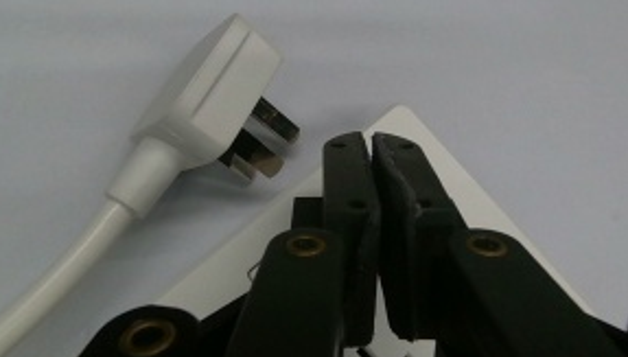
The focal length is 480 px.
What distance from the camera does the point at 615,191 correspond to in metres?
0.167

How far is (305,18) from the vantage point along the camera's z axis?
0.161 m

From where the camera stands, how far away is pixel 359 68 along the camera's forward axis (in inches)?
6.29

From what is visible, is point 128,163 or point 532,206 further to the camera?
point 532,206

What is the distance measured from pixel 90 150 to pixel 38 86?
2.4 cm

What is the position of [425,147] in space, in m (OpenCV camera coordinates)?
(0.030, -0.008, 0.128)

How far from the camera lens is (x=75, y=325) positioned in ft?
0.391

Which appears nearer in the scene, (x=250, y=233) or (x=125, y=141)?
(x=250, y=233)

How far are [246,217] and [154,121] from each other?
0.041 metres

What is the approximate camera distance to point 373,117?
15.5 cm

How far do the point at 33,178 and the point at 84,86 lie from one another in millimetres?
29

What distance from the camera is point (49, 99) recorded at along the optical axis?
0.134 meters

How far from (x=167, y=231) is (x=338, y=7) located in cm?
9.5

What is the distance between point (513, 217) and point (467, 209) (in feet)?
0.131

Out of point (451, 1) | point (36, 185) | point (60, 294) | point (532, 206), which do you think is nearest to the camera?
point (60, 294)

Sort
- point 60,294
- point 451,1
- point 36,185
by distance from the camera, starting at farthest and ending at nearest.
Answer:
1. point 451,1
2. point 36,185
3. point 60,294

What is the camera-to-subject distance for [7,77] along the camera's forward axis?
0.438 ft

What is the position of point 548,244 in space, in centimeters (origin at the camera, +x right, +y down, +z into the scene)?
(7.8, 2.2, 15.4)

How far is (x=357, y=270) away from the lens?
0.075 meters

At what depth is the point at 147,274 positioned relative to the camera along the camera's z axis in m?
0.126

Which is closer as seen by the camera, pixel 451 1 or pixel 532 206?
pixel 532 206

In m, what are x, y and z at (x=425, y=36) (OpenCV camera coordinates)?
(0.041, -0.052, 0.170)

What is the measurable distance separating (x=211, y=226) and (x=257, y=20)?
2.76 inches
